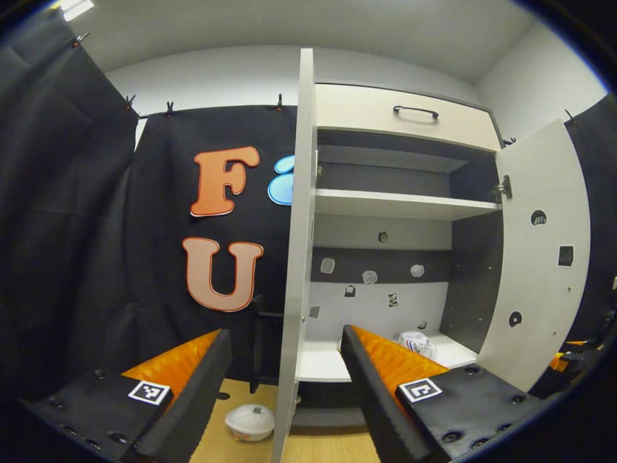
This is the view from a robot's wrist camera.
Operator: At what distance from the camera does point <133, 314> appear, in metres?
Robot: 0.684 m.
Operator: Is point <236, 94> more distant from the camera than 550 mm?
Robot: Yep.
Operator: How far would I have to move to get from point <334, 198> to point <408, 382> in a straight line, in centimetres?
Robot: 45.4 cm.
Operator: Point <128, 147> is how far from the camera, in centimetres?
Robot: 73.4 cm.
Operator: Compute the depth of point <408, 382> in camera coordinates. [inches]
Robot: 3.1 in.
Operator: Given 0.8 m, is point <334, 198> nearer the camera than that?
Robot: Yep.
